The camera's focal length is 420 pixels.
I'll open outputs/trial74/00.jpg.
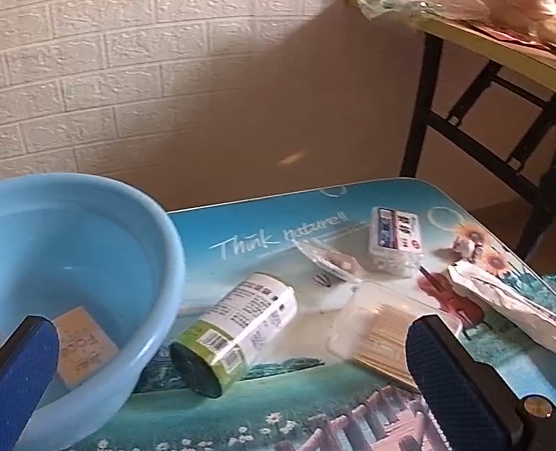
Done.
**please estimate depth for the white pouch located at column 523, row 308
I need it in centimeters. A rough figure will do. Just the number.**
32

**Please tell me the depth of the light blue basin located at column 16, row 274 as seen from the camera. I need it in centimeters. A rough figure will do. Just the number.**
32

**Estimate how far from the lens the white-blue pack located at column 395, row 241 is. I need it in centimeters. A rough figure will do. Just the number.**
38

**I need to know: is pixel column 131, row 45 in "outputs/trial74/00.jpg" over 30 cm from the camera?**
Yes.

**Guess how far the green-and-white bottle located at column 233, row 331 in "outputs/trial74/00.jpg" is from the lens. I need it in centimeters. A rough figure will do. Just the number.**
26

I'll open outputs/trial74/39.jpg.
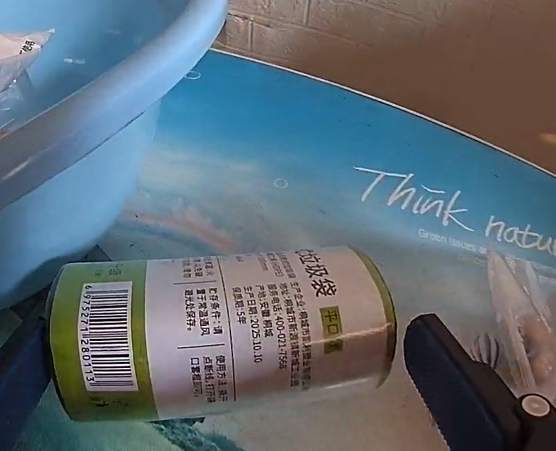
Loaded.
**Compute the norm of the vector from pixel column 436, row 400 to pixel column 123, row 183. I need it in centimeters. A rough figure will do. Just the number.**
12

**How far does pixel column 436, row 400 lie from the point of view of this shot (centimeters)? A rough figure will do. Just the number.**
9

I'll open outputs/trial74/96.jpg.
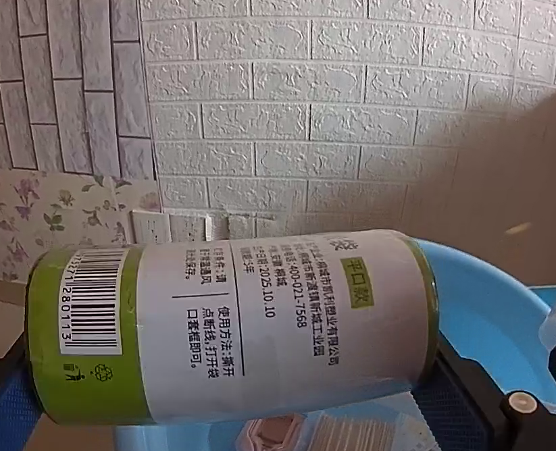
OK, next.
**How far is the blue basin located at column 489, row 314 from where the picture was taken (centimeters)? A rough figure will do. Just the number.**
25

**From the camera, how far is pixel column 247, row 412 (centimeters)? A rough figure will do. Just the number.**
9

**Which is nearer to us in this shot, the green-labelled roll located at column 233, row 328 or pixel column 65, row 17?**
green-labelled roll located at column 233, row 328

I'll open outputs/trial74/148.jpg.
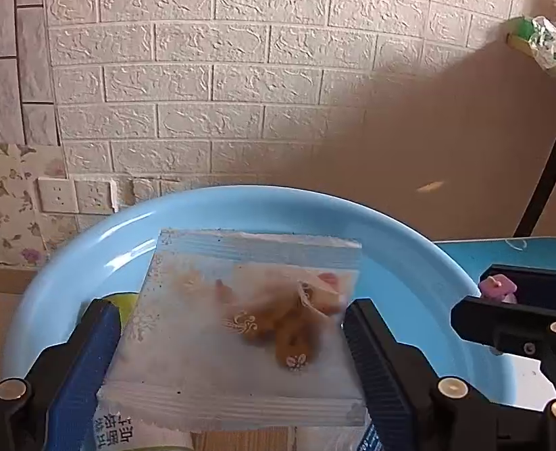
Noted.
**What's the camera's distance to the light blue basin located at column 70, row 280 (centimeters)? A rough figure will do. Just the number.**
21

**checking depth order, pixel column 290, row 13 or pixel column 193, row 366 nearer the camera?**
pixel column 193, row 366

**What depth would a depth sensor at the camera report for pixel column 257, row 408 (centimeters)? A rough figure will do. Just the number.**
10

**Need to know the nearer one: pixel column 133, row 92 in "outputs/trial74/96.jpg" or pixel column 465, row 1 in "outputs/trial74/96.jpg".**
pixel column 465, row 1 in "outputs/trial74/96.jpg"

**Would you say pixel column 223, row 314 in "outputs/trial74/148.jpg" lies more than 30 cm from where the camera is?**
No.

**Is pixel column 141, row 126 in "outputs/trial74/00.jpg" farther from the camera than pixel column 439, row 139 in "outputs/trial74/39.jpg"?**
Yes.

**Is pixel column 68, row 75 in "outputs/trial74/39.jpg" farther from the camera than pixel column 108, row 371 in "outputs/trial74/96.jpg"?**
Yes.

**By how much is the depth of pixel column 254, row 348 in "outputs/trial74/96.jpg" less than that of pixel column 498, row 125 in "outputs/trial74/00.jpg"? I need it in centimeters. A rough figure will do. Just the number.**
103

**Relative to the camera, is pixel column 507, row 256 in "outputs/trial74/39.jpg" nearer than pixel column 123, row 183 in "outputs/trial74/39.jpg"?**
No.

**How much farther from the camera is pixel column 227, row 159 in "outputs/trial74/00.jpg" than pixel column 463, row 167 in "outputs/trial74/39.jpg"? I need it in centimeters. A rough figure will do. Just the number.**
68

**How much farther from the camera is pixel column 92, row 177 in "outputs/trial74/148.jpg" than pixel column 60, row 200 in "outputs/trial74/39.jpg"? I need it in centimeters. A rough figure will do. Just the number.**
68

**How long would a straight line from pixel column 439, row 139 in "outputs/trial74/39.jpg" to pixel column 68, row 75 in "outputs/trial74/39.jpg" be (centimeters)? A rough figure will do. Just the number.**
23

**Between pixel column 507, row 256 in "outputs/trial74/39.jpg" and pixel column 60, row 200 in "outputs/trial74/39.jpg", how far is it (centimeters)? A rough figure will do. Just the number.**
20

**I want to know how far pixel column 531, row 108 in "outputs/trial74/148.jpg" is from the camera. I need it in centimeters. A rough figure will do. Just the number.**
81

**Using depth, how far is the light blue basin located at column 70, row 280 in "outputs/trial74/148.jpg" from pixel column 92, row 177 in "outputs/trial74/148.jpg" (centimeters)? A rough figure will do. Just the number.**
64

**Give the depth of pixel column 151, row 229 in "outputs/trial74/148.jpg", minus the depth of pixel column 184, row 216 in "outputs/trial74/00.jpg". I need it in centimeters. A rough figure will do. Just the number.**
-18

